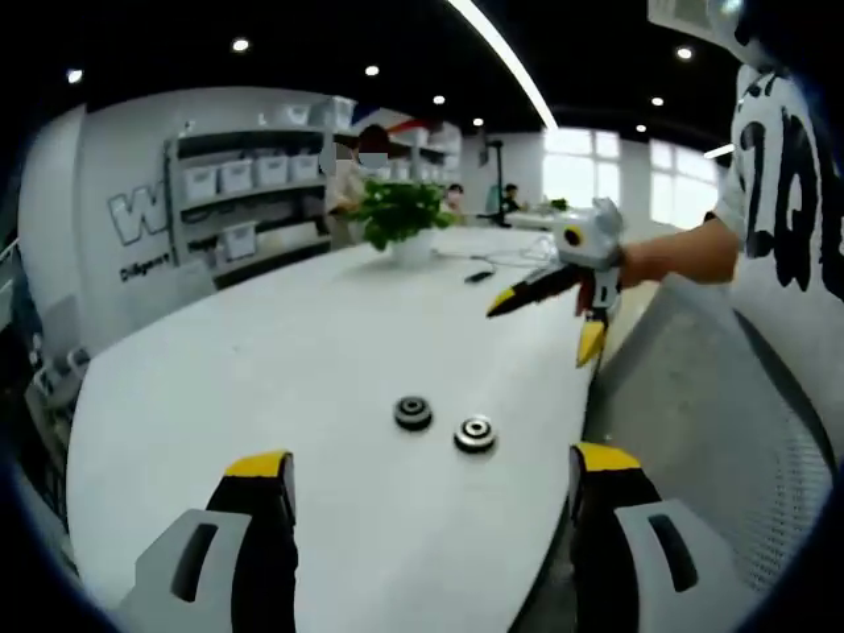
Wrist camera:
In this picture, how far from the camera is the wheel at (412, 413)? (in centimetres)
29.2 centimetres or so.
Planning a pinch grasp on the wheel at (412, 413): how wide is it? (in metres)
Somewhere near 0.041 metres.
